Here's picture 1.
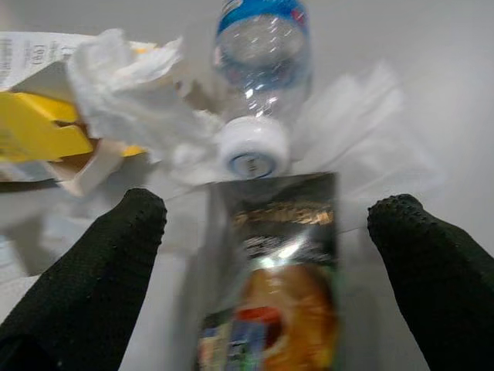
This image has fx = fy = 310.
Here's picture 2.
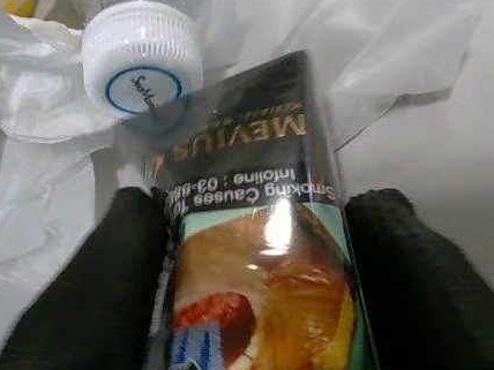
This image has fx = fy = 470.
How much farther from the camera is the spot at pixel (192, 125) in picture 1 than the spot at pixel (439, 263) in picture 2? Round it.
7cm
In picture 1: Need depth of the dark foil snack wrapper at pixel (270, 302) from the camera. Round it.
~9cm
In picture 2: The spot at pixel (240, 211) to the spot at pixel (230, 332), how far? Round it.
~2cm
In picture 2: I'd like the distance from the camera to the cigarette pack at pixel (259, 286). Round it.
~8cm
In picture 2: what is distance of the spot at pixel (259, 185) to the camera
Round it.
~8cm
